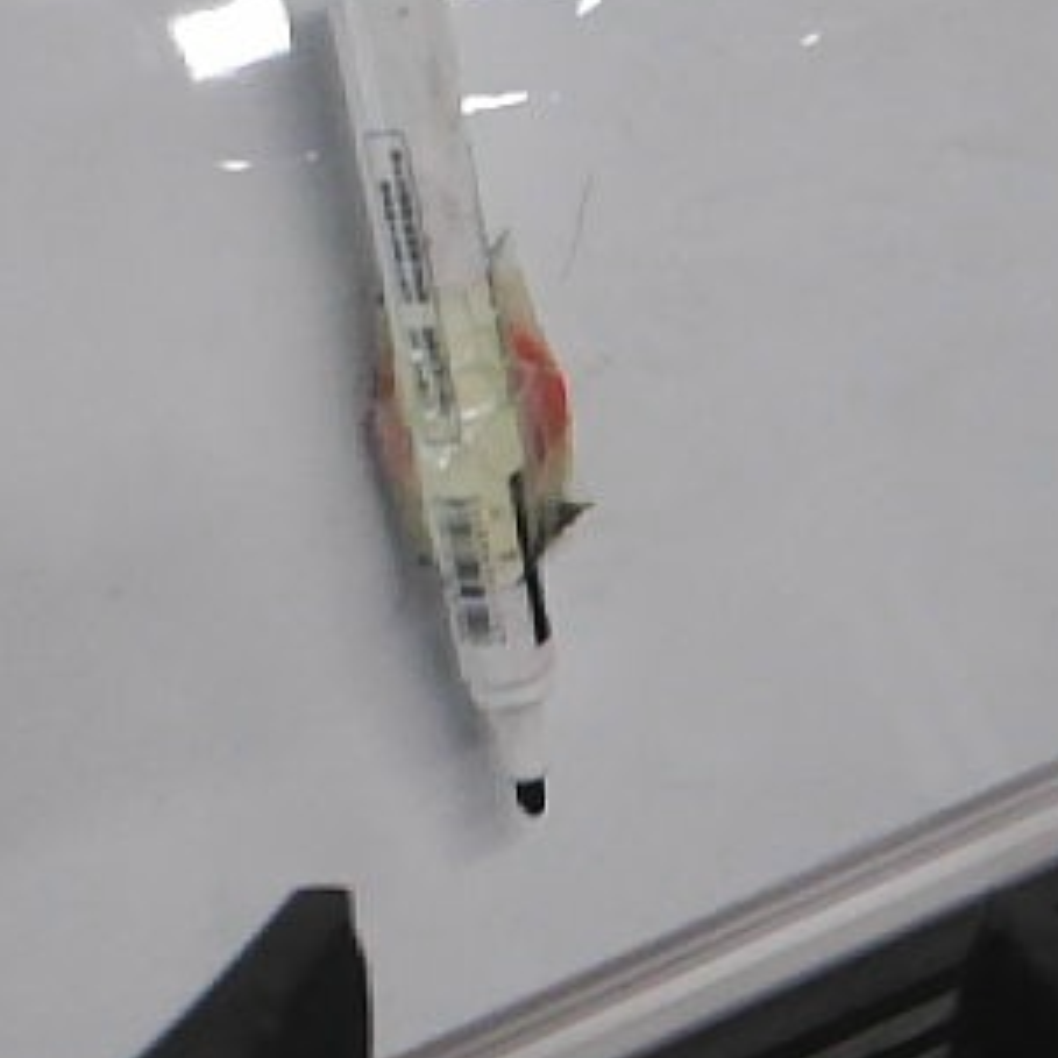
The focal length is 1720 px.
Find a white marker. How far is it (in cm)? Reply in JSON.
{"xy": [392, 50], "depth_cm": 23.3}
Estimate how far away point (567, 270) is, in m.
0.270
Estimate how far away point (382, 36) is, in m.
0.231
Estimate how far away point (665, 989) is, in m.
0.308
